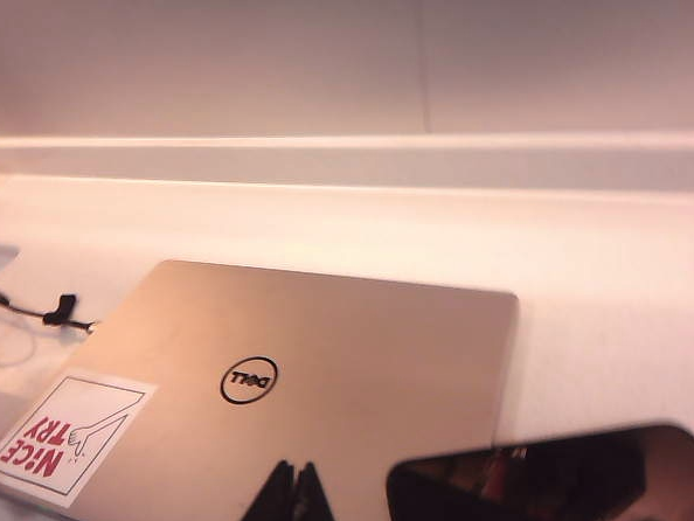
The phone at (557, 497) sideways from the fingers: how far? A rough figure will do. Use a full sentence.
Lining my fingers up with the phone at (557, 497) takes a sideways move of 11 centimetres to the right.
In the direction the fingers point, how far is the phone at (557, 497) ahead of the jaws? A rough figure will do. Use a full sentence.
The approach depth from the fingertips to the phone at (557, 497) is about 11 centimetres.
